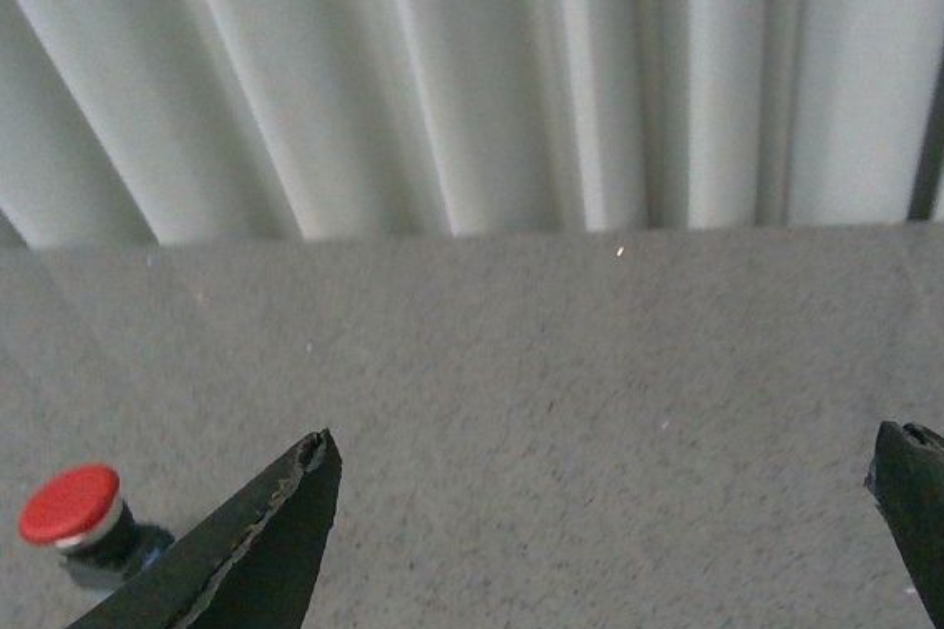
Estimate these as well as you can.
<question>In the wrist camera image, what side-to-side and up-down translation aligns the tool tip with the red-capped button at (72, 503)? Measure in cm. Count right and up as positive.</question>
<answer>(-20.1, -14.2)</answer>
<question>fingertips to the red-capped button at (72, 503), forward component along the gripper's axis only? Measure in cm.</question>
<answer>11.9</answer>
